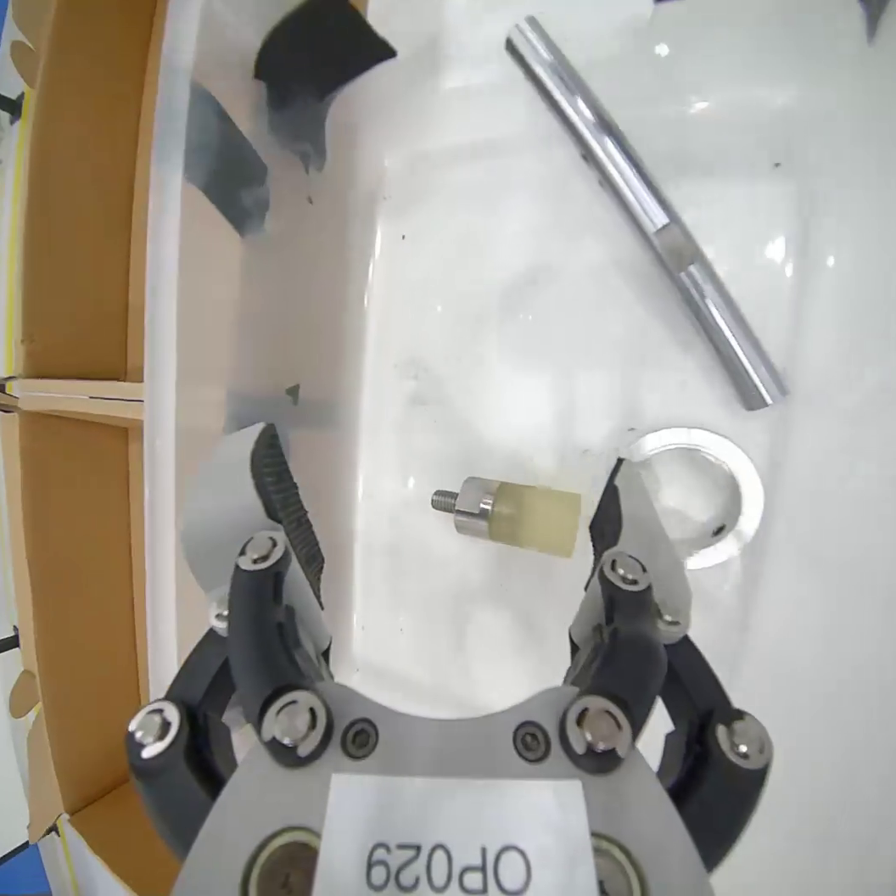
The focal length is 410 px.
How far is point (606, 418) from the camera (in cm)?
15.8
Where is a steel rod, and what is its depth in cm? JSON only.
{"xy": [642, 210], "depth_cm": 13.9}
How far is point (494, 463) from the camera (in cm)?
17.8
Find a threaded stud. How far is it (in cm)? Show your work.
Position in the image: (512, 517)
Endpoints: (499, 543), (511, 483)
Span in the image = sqrt((511 - 499)^2 + (543 - 483)^2) = 61 px
Actual span ≈ 2.5 cm
Distance = focal length * actual span / span in the image = 410 * 2.5 / 61 = 16.8 cm
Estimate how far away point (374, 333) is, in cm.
19.9
